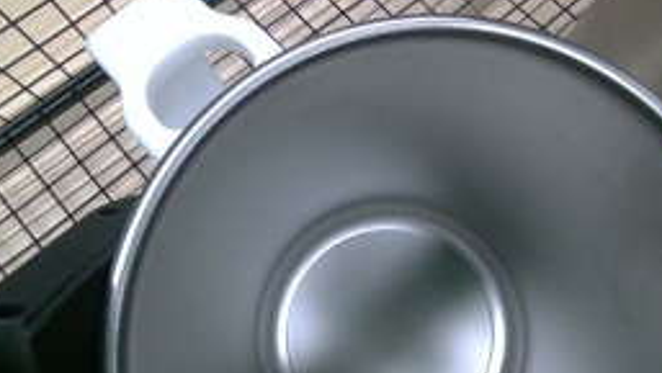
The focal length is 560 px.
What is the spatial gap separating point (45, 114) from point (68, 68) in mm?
19

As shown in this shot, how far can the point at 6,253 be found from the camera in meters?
0.191

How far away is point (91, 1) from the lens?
216mm

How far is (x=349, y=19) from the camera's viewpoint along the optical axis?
0.683 ft

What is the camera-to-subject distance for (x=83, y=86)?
0.206m

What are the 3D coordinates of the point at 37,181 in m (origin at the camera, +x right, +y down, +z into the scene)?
(-0.098, -0.002, 0.197)

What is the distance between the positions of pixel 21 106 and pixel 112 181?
0.148ft

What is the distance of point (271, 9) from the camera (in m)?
0.211

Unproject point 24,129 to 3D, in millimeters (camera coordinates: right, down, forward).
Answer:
(-105, -19, 201)

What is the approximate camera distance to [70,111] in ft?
0.668

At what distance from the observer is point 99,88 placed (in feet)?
0.676

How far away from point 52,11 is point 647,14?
0.201 meters

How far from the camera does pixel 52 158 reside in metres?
0.199

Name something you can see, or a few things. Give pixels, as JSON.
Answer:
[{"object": "steel cup", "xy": [441, 291]}, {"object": "white handle", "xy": [173, 60]}]

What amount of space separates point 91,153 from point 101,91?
2.3 centimetres
